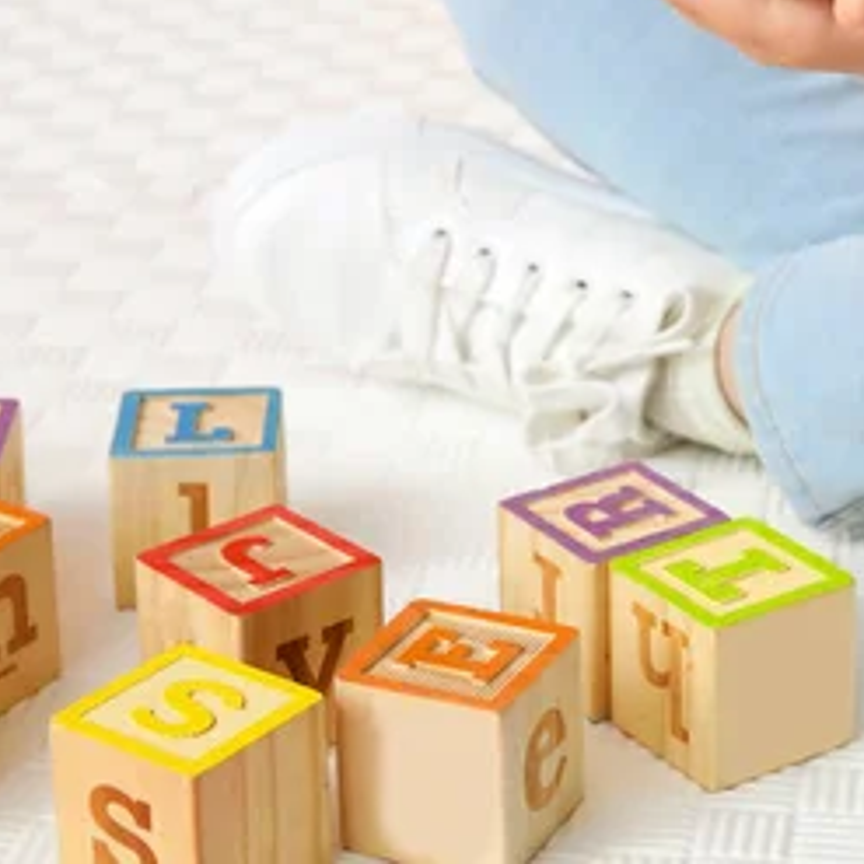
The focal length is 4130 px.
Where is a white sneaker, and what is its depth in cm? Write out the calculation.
Location: (473, 278)
Edge pixels: (222, 194), (711, 341)
Size in pixels = sqrt((711 - 222)^2 + (341 - 194)^2) = 511 px
Physical size: about 16.5 cm
Distance from the camera = focal length * physical size / size in pixels = 4130 * 16.5 / 511 = 133.4 cm
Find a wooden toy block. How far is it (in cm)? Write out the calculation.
Location: (732, 652)
Edge pixels: (676, 540), (785, 764)
Size in pixels = sqrt((785 - 676)^2 + (764 - 540)^2) = 249 px
Physical size: about 6.7 cm
Distance from the camera = focal length * physical size / size in pixels = 4130 * 6.7 / 249 = 111.1 cm
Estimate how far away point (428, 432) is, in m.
1.320
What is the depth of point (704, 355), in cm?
128.4
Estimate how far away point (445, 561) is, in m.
1.234
